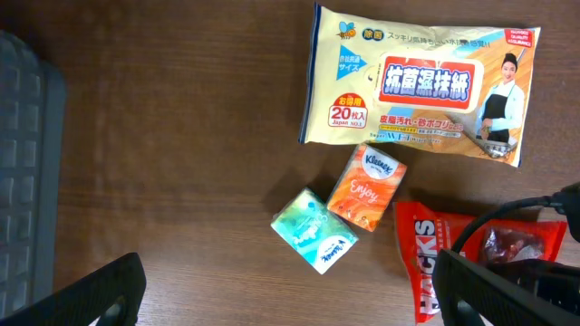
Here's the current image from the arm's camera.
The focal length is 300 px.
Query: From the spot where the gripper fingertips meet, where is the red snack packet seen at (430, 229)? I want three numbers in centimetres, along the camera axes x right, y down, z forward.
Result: (12.9, 2.7, 17.3)
